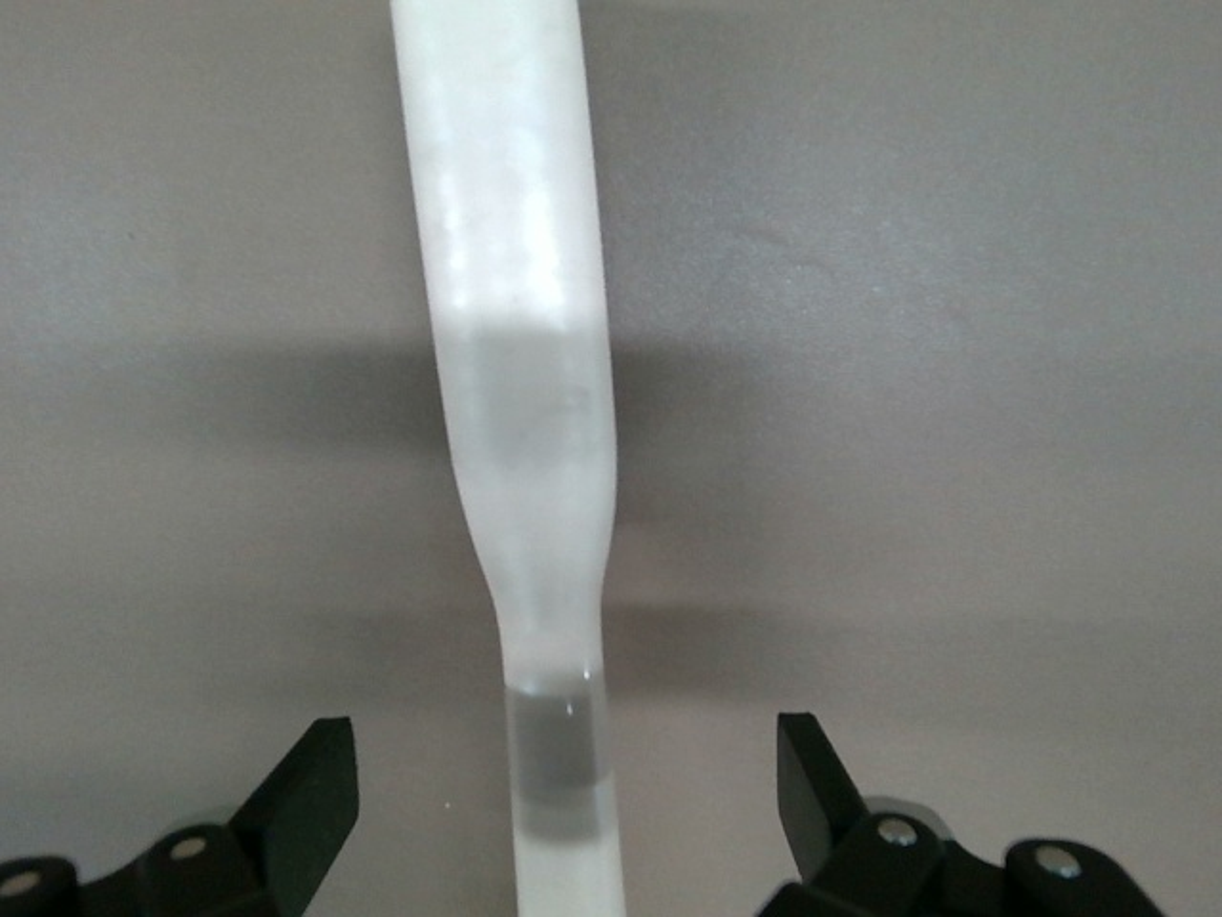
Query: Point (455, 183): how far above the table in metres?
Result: about 0.044 meters
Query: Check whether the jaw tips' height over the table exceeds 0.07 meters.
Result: no
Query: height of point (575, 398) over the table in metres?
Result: about 0.043 meters
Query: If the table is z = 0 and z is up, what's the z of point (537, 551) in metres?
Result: about 0.044 meters
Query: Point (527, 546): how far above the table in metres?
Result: about 0.044 meters
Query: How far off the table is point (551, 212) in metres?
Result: about 0.042 meters
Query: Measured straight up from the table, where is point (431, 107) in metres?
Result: about 0.043 meters
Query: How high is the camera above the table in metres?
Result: about 0.203 meters
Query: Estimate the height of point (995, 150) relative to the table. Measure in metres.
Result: about 0.000 meters
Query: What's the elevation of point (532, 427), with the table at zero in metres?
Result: about 0.045 meters
